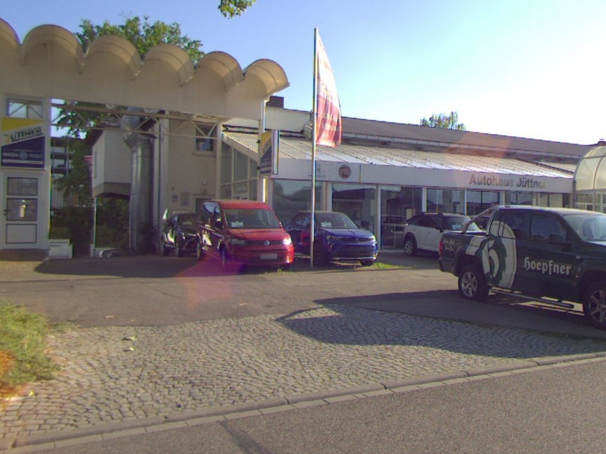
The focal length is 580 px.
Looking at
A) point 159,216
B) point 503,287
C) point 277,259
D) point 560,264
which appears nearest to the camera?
point 560,264

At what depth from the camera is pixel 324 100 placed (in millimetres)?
16341

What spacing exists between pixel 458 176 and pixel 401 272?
10.5 metres

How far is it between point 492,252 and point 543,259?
3.95 ft

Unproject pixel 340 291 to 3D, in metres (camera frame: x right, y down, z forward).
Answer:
(0.73, 1.18, 10.93)

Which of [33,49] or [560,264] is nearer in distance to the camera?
[560,264]

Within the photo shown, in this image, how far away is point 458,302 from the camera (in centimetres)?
983

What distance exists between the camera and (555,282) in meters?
9.00

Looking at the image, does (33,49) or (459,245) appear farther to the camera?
(33,49)

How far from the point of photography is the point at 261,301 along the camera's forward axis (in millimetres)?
9880

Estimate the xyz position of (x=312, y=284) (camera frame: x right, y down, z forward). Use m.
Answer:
(0.22, 1.13, 11.87)

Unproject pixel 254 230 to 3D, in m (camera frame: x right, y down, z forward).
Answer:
(-1.20, 0.07, 15.00)

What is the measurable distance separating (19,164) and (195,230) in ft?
16.9

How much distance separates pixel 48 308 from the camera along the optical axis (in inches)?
358

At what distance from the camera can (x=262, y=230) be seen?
15.0 meters

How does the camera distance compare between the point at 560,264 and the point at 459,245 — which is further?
the point at 459,245

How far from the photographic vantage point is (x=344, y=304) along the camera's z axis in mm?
9844

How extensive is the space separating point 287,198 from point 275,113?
3949 mm

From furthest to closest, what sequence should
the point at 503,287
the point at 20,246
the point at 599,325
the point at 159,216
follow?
the point at 159,216 > the point at 20,246 > the point at 503,287 > the point at 599,325

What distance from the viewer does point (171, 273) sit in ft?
43.5

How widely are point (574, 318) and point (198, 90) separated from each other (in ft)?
46.3

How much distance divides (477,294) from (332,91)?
8181 mm

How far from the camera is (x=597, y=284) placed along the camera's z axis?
8235 mm
